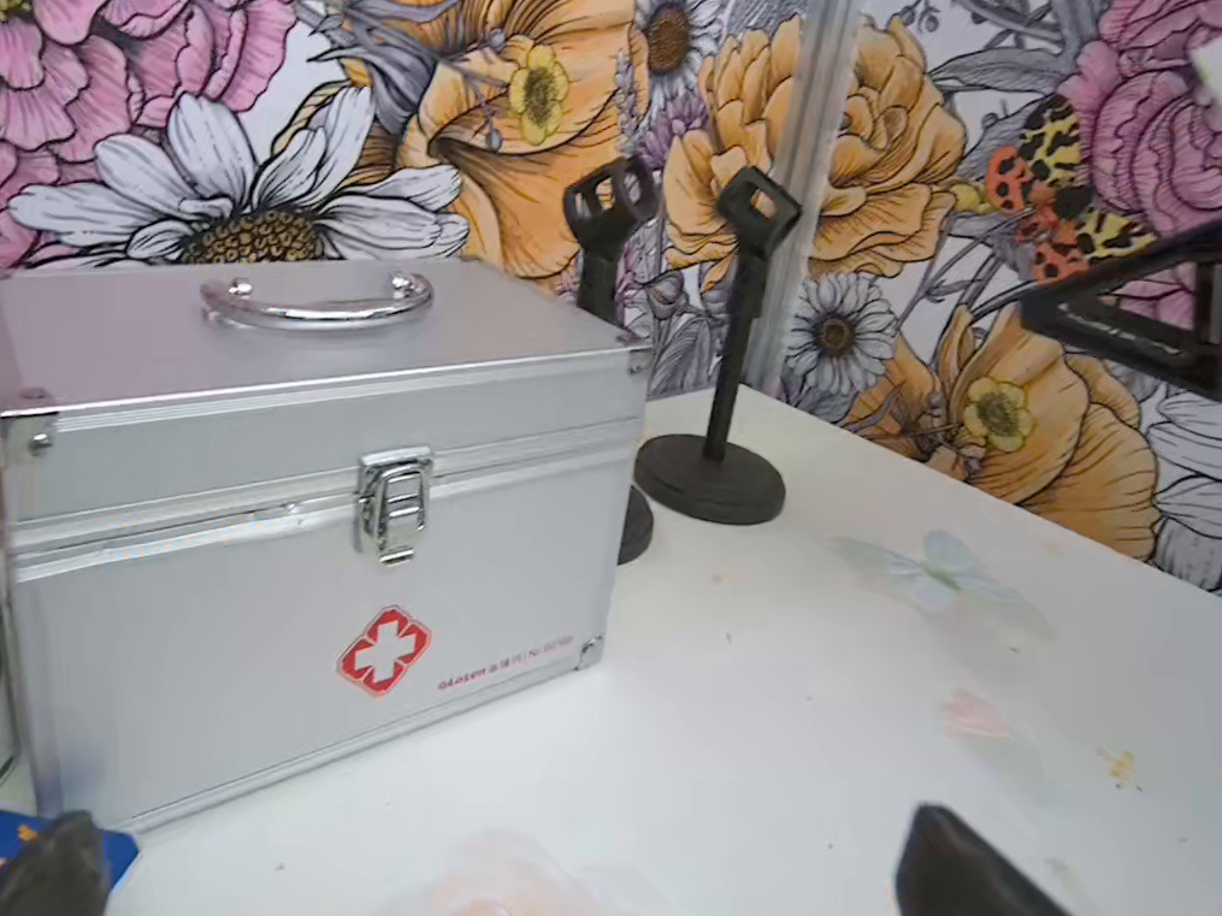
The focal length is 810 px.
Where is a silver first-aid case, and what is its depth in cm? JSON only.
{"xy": [316, 461], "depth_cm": 28.1}
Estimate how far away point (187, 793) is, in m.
0.298
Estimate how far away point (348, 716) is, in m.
0.330
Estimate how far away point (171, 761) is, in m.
0.289
